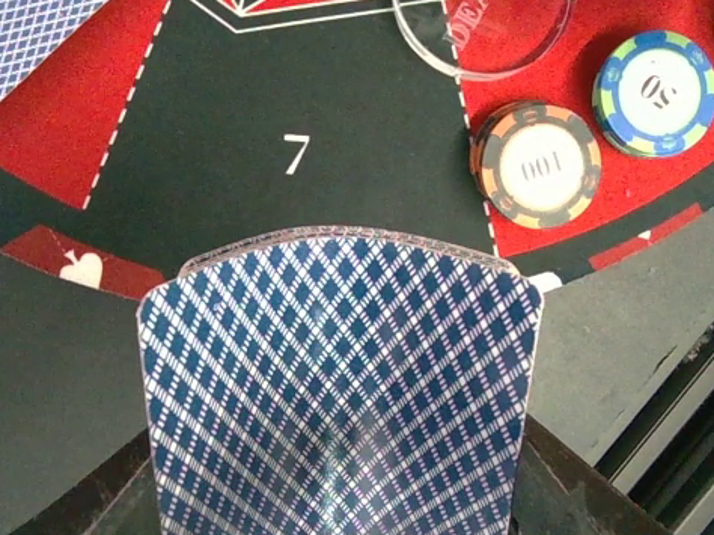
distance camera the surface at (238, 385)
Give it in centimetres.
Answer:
7.8
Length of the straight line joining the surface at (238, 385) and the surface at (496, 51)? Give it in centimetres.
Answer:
15.8
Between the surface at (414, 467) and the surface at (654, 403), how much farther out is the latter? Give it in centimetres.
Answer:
14.5
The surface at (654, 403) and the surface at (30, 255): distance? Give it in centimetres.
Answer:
23.2
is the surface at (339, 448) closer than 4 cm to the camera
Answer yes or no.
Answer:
No
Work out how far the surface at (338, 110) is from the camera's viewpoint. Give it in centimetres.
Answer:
19.4
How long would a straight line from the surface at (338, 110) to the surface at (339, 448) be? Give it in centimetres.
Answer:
13.4
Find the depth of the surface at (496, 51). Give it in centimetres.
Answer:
19.4
